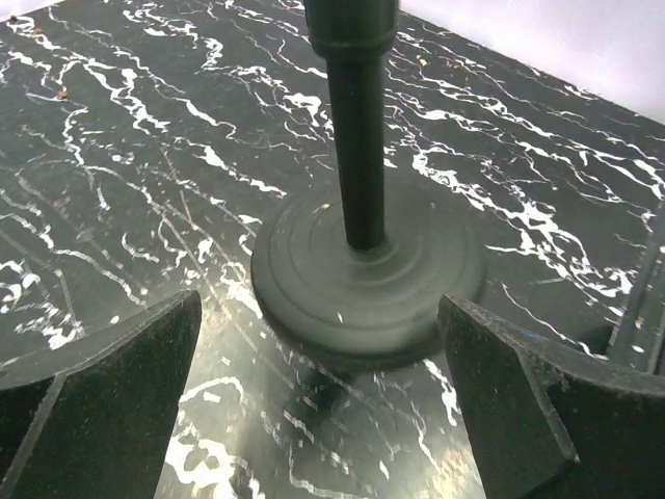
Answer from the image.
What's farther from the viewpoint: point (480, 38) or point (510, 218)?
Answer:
Point (480, 38)
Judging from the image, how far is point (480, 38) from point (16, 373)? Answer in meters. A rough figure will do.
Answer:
Approximately 0.62 m
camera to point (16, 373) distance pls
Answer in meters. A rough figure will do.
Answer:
Approximately 0.07 m
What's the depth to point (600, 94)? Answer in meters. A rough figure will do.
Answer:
Approximately 0.49 m
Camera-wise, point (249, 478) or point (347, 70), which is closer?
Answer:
Point (347, 70)
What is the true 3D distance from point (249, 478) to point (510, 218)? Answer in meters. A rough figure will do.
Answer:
Approximately 0.29 m
